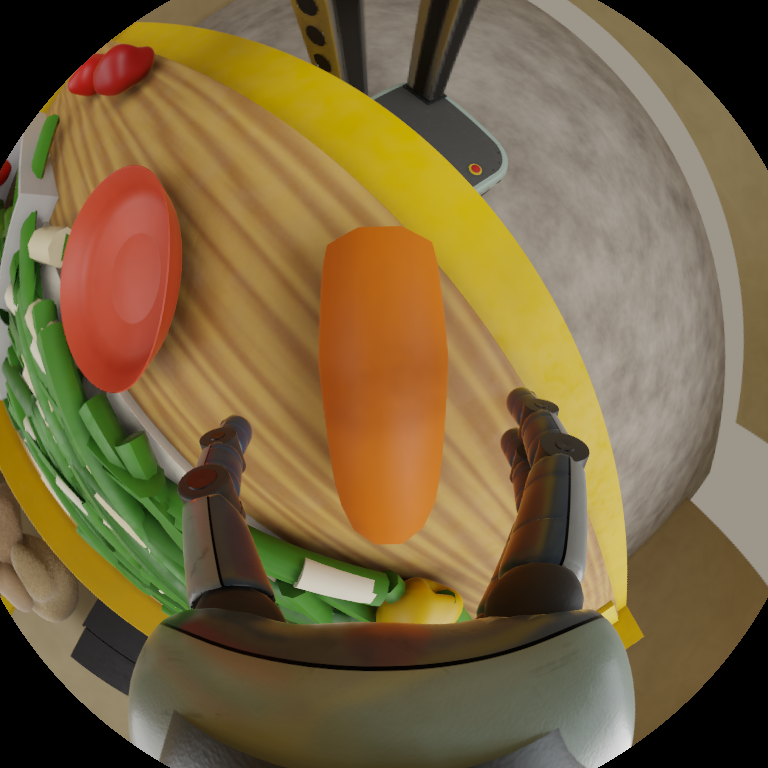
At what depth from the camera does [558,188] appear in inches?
33.77

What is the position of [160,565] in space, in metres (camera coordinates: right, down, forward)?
(-0.434, 0.353, 0.294)

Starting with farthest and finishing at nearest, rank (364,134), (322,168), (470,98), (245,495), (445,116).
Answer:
(470,98) → (445,116) → (245,495) → (364,134) → (322,168)

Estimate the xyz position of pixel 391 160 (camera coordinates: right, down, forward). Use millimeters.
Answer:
(9, -265, 236)

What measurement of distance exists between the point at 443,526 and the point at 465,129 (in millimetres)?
1152

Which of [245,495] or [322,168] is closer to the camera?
[322,168]

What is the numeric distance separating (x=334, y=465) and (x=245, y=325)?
0.553 ft

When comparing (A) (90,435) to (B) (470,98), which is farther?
(B) (470,98)

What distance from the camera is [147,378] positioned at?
253 mm

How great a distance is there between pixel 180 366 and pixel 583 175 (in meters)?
1.805

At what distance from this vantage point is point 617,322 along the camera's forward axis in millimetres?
1078

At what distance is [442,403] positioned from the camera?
0.530 ft

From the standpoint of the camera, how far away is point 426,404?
0.152 m

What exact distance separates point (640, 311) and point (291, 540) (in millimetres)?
2000

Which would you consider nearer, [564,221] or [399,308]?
[399,308]

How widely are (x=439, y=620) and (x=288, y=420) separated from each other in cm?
38.0

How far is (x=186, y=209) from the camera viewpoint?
19.1cm

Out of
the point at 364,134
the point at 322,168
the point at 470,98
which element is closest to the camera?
the point at 322,168

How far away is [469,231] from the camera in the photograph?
0.266 meters

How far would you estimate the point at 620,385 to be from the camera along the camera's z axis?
120.5 cm

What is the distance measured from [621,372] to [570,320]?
0.595 metres

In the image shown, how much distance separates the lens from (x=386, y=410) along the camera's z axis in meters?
0.145

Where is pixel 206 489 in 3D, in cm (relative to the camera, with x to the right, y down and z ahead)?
(-5.6, 3.3, 6.6)
